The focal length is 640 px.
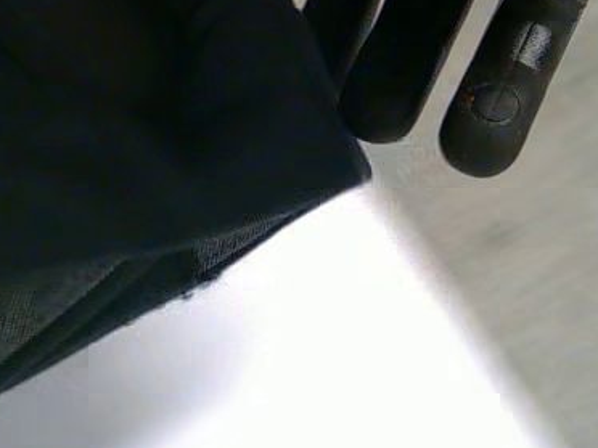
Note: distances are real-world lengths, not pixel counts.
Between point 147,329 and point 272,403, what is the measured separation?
7.9 cm

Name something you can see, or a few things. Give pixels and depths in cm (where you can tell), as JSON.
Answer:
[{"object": "shorts", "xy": [23, 146]}, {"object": "table", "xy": [311, 421], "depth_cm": 35.5}]

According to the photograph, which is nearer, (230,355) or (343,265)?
(230,355)

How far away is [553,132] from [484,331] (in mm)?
196

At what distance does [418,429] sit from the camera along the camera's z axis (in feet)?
1.41

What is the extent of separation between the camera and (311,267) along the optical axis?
0.46 meters

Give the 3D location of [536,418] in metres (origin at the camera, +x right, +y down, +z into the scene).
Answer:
(0.211, 0.172, 0.585)

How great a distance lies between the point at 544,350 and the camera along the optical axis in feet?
1.93

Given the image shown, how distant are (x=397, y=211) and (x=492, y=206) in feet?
0.30

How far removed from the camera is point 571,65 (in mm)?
534

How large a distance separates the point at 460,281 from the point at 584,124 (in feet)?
0.60

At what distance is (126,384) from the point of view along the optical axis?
11.19 inches

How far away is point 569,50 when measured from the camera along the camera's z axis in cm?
53.2

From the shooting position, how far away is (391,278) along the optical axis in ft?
1.76

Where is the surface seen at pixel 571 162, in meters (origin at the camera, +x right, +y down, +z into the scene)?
(0.236, -0.053, 0.548)

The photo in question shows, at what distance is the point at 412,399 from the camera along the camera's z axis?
44.6 cm
